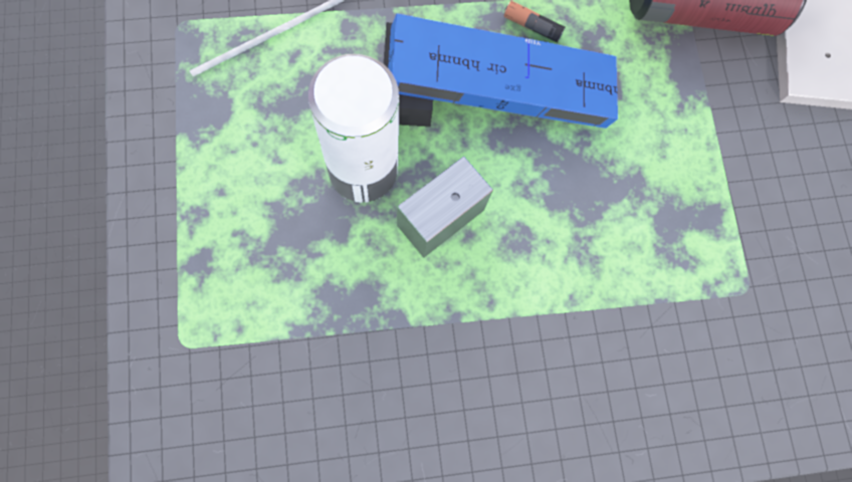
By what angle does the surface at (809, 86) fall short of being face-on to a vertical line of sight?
Around 0 degrees
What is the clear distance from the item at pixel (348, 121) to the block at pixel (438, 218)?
Around 0.9 inches
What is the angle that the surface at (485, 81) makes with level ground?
Around 12 degrees
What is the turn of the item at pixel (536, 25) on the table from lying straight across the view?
Around 28 degrees
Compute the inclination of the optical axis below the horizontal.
Around 75 degrees
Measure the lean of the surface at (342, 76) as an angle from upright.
Around 90 degrees
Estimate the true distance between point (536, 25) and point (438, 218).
Around 7.8 inches
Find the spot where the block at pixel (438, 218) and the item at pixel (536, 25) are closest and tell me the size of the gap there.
Around 5.6 inches
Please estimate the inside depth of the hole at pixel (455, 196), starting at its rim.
Around 0.2 inches
